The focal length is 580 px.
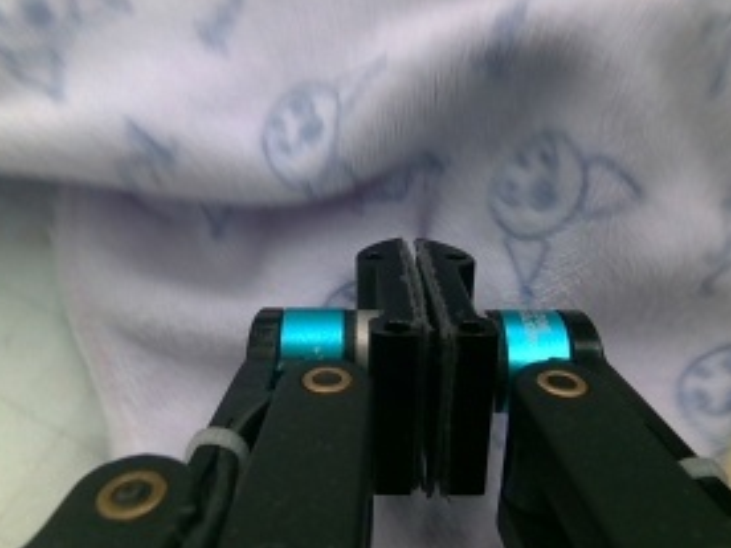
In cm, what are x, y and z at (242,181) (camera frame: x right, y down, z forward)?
(-2.4, -1.8, 11.0)

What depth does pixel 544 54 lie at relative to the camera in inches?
4.40

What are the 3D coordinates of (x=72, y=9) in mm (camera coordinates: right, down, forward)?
(-60, -54, 115)

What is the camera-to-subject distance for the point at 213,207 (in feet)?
0.383

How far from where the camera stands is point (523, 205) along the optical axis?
0.120 m

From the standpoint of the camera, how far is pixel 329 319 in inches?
3.39

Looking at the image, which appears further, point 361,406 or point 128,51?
point 128,51

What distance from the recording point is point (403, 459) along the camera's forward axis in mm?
82

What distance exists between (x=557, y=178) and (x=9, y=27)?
0.369 ft

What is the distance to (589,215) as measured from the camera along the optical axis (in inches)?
4.57

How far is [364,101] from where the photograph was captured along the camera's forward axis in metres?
0.115

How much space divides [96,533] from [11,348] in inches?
3.44

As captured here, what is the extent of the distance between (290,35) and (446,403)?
8.6 cm

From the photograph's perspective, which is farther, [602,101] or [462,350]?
[602,101]

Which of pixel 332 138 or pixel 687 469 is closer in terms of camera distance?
pixel 687 469

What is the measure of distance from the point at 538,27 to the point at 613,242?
4.4 centimetres

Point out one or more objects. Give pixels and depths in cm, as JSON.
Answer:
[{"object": "towel", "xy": [350, 115], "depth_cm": 11.5}]

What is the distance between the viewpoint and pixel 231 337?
105 millimetres
